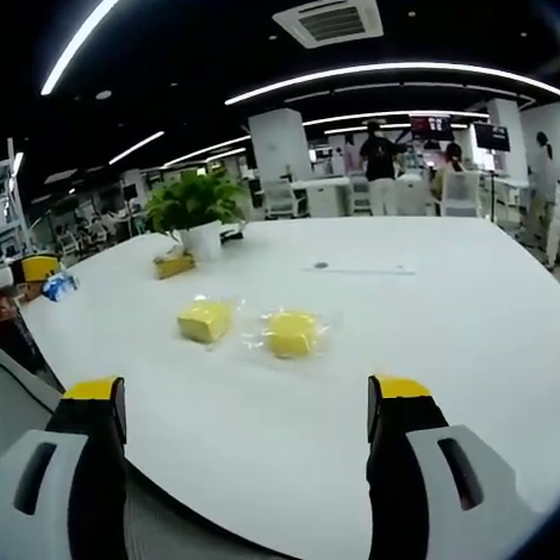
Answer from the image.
Suppose the potted green plant gets nudged to the left in the picture; would it end up more centred? Answer: no
Pulling the potted green plant toward the side edge of the photo it's farthest from: left or right? Answer: right
Taking image rows numbered from the top, is the row of the small yellow silicone block near [205, 321] minus the row of the potted green plant positive or negative? Answer: positive
If the small yellow silicone block near [205, 321] and the potted green plant were towed in a line straight toward the camera, would the small yellow silicone block near [205, 321] be in front? Answer: yes
